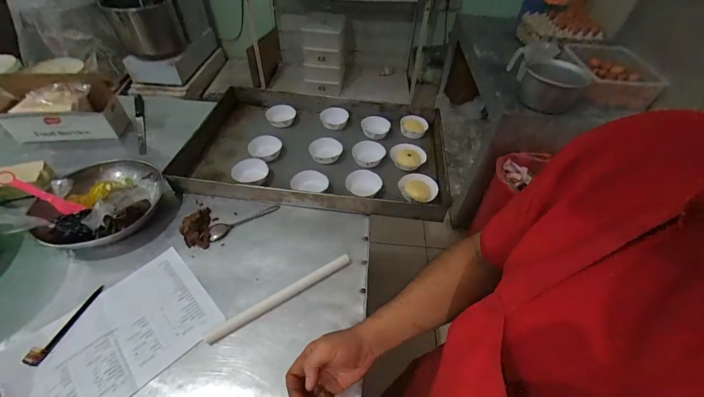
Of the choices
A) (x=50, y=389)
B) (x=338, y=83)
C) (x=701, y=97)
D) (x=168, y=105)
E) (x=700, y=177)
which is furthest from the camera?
(x=338, y=83)

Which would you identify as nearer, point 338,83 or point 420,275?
point 420,275

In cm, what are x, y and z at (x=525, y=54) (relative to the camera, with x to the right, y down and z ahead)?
(74.8, -62.1, 131.7)

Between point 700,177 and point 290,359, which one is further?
point 290,359

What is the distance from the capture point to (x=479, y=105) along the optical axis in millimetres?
2296

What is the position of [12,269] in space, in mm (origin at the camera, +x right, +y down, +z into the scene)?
(-666, 139, 599)

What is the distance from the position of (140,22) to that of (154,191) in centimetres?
186.0

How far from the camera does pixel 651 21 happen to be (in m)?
1.313

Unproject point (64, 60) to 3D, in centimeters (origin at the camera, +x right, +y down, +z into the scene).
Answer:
(-175.9, -84.4, 186.7)

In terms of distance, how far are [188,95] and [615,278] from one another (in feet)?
7.729

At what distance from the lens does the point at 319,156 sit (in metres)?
0.820

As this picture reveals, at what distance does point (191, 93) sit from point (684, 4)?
8.479ft

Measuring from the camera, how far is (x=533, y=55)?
1.333m

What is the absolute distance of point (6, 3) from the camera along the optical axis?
5.463 feet

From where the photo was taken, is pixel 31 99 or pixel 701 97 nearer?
pixel 31 99

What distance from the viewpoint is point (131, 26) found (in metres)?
1.900

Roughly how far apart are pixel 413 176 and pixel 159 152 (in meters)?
0.715

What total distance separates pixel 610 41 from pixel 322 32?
1.704 metres

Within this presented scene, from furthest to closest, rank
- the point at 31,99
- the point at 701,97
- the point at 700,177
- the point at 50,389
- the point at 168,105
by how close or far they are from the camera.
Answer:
the point at 701,97
the point at 168,105
the point at 31,99
the point at 50,389
the point at 700,177

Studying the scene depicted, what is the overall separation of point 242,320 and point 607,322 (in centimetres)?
50.5

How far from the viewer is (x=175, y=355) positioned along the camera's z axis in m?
0.500

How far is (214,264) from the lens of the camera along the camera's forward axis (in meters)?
0.613

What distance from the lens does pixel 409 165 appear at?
810 millimetres
